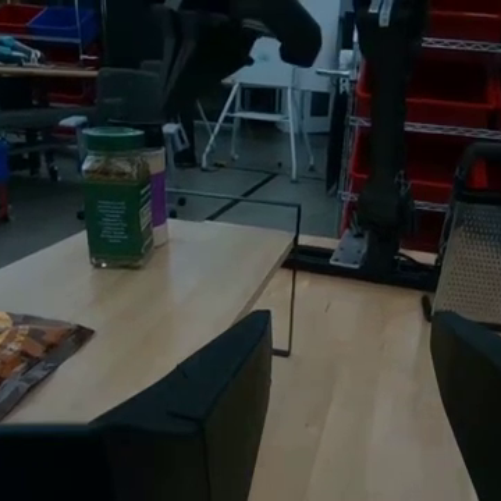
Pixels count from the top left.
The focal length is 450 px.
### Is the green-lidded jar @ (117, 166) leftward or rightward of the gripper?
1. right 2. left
2. left

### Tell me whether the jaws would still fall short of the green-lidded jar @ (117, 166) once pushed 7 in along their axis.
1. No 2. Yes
2. Yes

